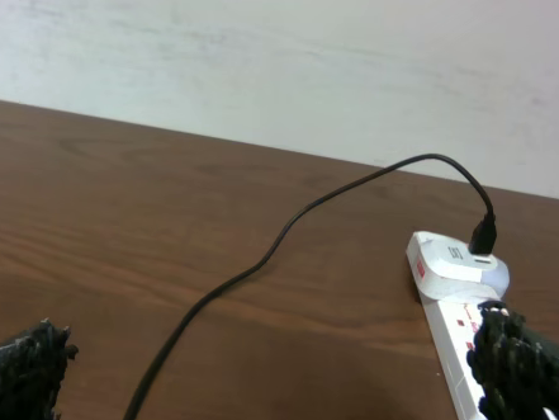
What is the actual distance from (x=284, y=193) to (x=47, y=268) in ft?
0.89

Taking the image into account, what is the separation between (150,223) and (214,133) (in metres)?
0.25

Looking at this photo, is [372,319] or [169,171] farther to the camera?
[169,171]

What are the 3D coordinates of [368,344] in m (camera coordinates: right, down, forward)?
(0.068, 0.103, 0.319)

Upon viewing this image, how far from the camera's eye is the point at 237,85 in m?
0.58

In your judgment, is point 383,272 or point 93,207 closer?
point 383,272

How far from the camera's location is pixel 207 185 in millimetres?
496

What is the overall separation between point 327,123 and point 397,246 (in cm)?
23.6

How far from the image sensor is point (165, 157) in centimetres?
54.5

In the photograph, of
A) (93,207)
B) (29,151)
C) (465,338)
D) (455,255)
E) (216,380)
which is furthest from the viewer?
(29,151)

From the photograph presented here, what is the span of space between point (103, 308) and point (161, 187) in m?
0.20

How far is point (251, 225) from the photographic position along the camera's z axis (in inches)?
17.18

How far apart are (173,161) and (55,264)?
22.9 cm

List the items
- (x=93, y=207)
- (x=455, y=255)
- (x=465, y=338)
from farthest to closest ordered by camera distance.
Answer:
(x=93, y=207), (x=455, y=255), (x=465, y=338)

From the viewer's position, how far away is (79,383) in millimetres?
256

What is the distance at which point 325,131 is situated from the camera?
1.988ft

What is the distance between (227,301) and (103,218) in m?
0.17

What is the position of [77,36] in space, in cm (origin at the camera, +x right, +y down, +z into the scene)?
(-28.2, -24.3, 55.8)

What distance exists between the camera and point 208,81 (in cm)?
57.9

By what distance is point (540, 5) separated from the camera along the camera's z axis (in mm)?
505

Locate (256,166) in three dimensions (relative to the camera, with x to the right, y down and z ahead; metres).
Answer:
(-0.032, -0.058, 0.558)

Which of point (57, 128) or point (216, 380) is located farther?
point (57, 128)

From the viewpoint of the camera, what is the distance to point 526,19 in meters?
0.51
